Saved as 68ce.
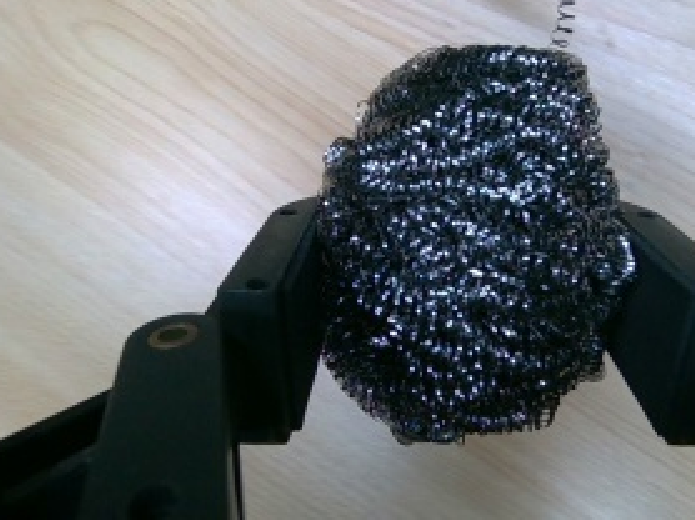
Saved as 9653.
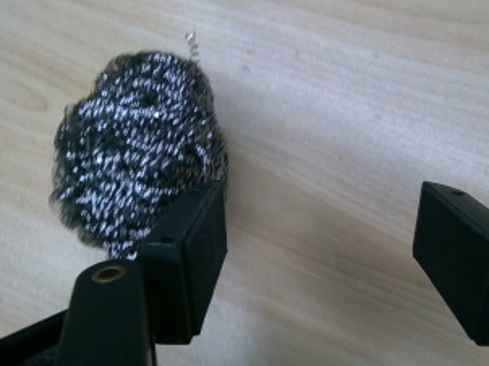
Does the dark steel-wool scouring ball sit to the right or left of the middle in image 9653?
left
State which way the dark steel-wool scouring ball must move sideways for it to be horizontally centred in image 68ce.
left
